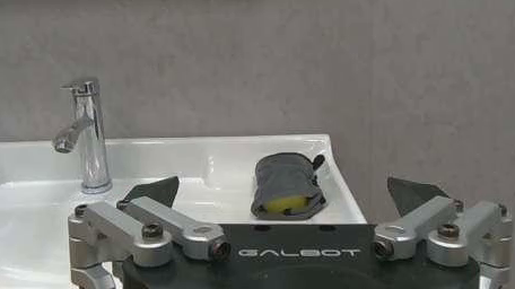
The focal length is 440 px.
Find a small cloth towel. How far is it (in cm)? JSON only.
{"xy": [284, 174], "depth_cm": 65.5}
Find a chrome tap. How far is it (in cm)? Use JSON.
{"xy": [85, 132], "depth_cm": 70.8}
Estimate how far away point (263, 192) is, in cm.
62.9
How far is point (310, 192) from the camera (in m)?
0.617
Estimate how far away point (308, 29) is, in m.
0.789
